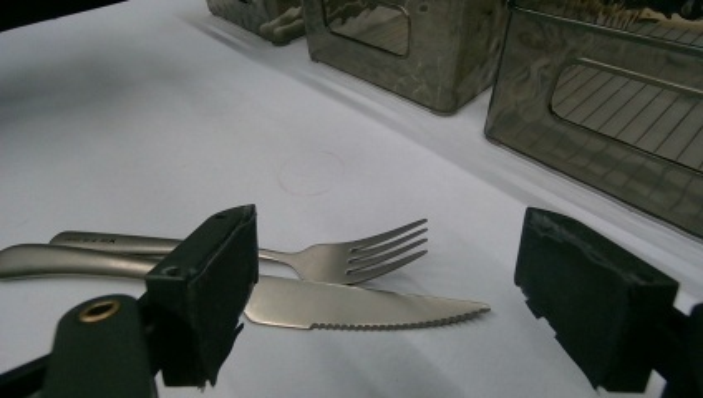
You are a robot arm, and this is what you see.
(1) how far the surface at (367, 224) from the surface at (198, 380)
Report lengths in metres. No need to be exact.
Solution: 0.12
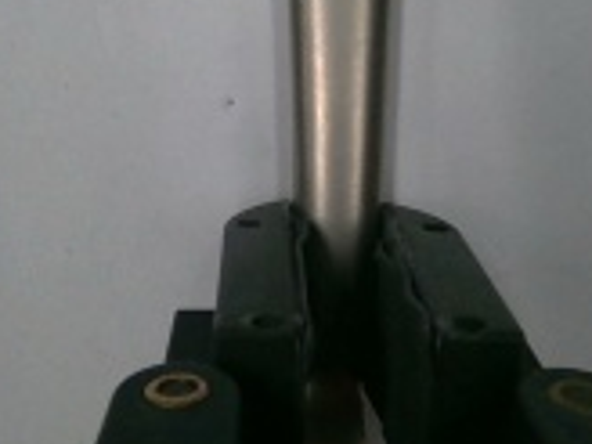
(2) how far the surface at (388, 27) from the surface at (337, 167)
Report lengths in metres. No need to be exact.
Solution: 0.02
